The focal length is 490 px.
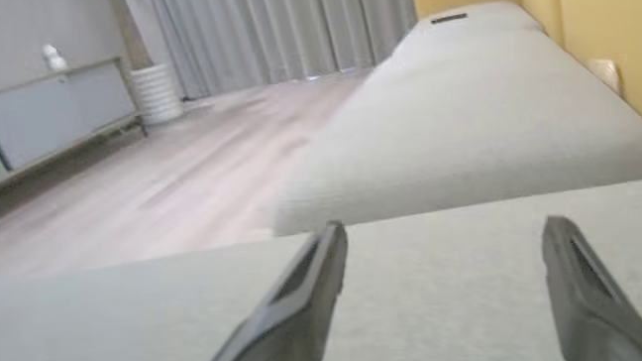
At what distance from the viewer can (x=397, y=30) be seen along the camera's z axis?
3762mm

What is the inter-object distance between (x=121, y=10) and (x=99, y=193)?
171.4cm

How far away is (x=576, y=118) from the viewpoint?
631 millimetres

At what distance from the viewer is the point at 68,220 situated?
2.12m

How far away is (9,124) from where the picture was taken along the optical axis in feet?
8.18

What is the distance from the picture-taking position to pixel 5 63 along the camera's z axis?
300.8 cm

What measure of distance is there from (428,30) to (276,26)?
92.18 inches

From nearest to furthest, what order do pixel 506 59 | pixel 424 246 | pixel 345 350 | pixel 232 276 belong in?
pixel 345 350 → pixel 424 246 → pixel 232 276 → pixel 506 59

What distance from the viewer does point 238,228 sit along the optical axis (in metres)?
1.56

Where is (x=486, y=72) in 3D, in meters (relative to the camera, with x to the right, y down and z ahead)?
(0.334, -0.221, 0.955)

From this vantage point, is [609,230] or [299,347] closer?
[299,347]

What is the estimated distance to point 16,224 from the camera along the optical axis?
227.3 centimetres

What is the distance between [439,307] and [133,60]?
12.228 feet

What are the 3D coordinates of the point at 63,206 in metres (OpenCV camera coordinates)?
(-1.057, 0.114, 2.334)

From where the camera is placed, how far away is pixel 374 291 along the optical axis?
338mm

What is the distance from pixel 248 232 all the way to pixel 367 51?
2.71 m

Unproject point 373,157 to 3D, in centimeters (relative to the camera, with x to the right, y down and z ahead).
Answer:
(7.5, -3.3, 70.4)

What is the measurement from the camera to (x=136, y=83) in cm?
341.5

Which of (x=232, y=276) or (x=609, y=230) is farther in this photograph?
(x=232, y=276)

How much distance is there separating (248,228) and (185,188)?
656 mm

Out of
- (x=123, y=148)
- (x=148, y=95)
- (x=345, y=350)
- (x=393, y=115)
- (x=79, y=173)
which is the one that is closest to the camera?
(x=345, y=350)

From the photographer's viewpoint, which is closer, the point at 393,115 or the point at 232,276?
the point at 232,276

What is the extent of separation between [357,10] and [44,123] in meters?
2.18
